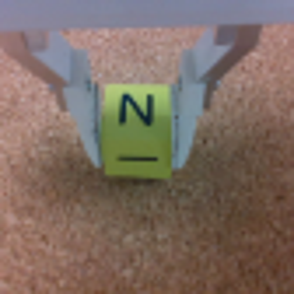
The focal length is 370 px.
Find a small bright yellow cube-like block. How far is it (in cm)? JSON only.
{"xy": [134, 141], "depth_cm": 17.4}
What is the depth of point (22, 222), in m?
0.188
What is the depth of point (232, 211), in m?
0.190
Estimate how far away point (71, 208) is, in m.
0.193
